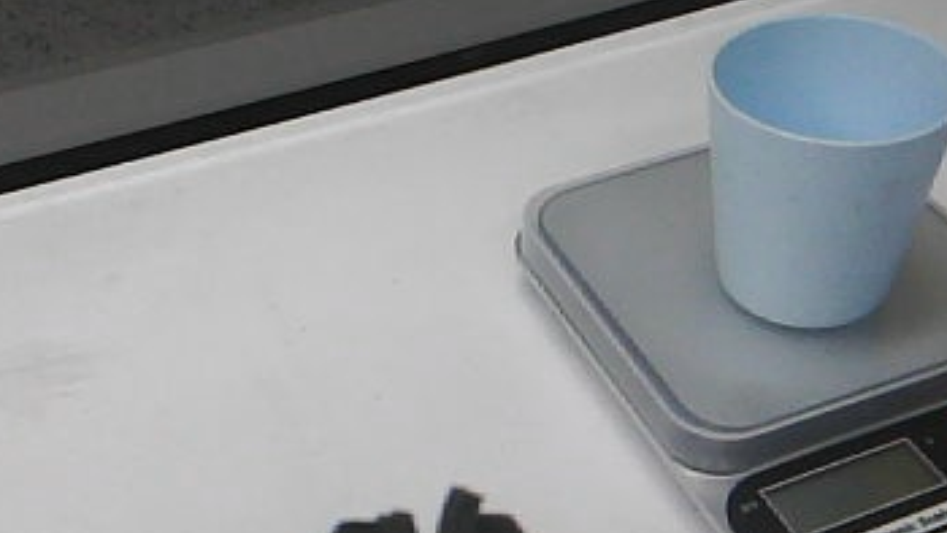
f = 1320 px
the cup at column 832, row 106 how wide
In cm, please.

roughly 6.6 centimeters

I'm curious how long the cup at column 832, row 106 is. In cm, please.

roughly 10.1 centimeters

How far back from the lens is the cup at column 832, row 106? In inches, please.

roughly 17.6 inches

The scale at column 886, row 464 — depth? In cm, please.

roughly 42.0 centimeters

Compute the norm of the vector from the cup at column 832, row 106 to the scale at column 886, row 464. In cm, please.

roughly 12.0 centimeters

